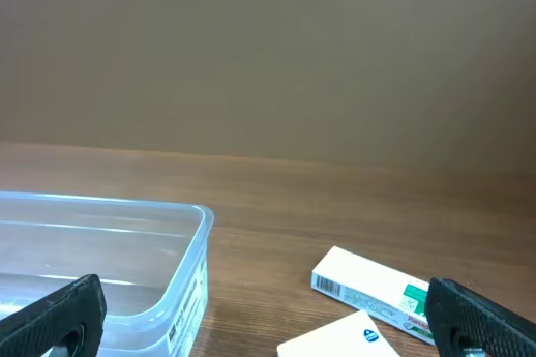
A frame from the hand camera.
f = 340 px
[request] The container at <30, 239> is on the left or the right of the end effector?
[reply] In the photo, the container at <30, 239> is found to the left of the gripper.
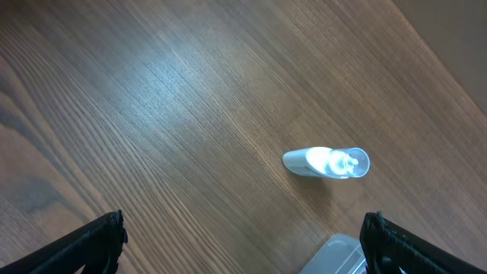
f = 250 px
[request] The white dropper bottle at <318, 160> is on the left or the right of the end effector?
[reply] In the photo, the white dropper bottle at <318, 160> is found to the right of the gripper.
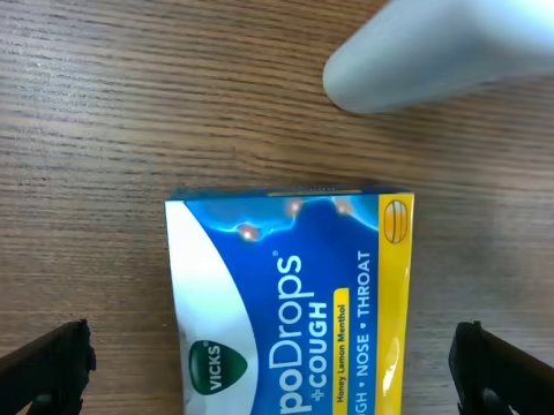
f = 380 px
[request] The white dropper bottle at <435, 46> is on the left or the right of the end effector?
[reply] In the photo, the white dropper bottle at <435, 46> is found to the right of the gripper.
